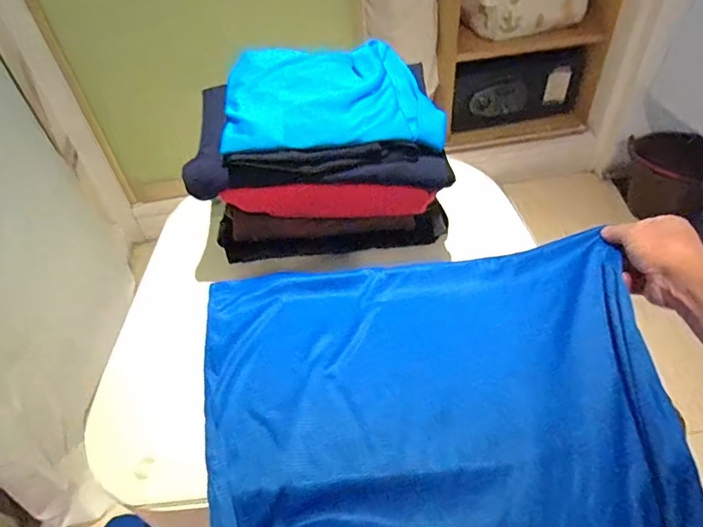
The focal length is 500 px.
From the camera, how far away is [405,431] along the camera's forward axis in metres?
0.522

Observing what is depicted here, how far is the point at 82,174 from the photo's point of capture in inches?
52.52

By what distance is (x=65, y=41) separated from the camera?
1.237 m

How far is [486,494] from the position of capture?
0.478m

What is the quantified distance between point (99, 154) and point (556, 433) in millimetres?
1379

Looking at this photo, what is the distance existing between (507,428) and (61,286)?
0.987 m

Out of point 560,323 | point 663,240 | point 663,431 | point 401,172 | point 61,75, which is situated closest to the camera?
point 663,431

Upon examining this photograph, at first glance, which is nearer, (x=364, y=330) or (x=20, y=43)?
(x=364, y=330)

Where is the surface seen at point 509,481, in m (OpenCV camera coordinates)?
(0.152, 0.210, 0.479)

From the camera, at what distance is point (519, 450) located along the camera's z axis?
0.492 metres

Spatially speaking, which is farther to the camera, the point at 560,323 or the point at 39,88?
the point at 39,88

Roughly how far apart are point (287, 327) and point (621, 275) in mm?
385

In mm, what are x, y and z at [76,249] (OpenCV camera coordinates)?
(-658, -34, 1193)

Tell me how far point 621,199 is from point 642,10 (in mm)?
556

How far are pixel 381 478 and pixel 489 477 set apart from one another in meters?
0.104

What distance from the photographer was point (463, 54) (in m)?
1.521

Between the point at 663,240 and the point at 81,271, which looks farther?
the point at 81,271

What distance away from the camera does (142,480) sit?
0.522 m

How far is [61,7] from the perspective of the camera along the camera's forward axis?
1.191 metres

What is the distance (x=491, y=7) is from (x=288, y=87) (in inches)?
42.25

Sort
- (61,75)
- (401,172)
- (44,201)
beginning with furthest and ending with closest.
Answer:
(61,75) > (44,201) > (401,172)

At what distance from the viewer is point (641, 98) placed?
1.459 m

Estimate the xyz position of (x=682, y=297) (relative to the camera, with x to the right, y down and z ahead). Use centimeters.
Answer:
(30.7, 3.1, 46.2)
